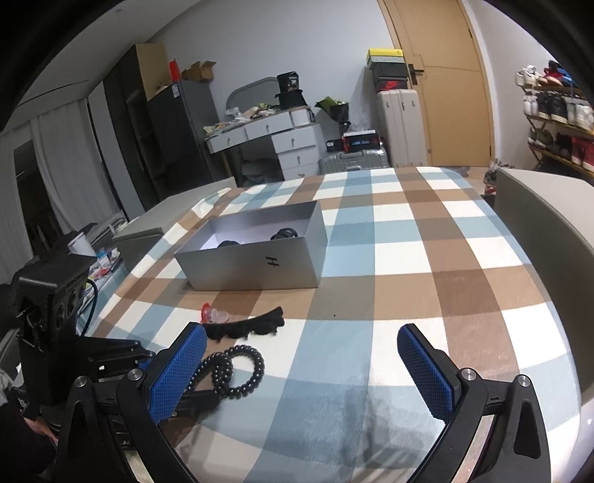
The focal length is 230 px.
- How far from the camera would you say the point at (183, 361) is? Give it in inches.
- 3.2 inches
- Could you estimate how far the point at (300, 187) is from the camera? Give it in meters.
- 0.585 meters
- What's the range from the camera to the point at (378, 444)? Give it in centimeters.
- 10.5 centimeters
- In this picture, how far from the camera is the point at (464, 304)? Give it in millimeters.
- 172 millimeters
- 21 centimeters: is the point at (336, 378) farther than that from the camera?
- No
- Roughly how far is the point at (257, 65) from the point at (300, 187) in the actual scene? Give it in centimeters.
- 200.9 centimeters
